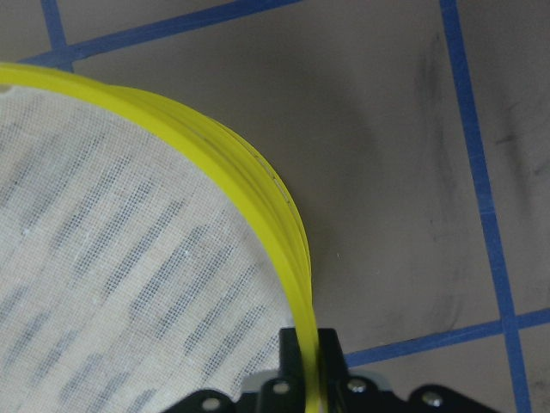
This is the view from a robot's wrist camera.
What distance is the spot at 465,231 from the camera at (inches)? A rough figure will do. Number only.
10

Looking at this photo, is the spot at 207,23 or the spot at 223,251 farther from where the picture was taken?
spot at 207,23

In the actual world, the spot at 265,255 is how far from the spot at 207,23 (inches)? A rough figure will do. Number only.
6

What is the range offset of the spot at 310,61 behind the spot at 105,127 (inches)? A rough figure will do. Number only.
4

